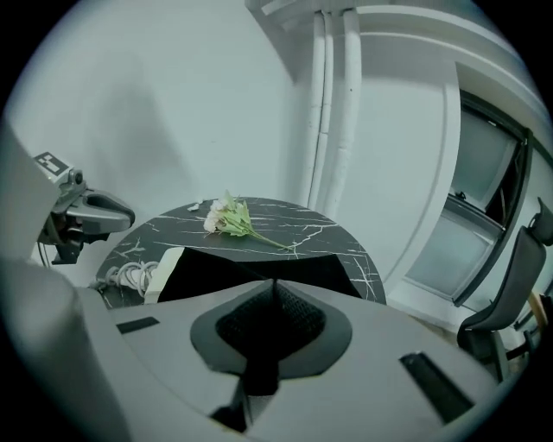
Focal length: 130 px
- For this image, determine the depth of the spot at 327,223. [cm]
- Maybe 49.4 centimetres.
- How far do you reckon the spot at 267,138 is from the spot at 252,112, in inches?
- 7.6 inches or so.
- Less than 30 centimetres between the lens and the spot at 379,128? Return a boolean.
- False
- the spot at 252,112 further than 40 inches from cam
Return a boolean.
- False
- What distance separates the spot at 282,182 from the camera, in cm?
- Close to 105.5 centimetres.
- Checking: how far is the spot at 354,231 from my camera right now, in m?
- Somewhere near 0.811 metres.
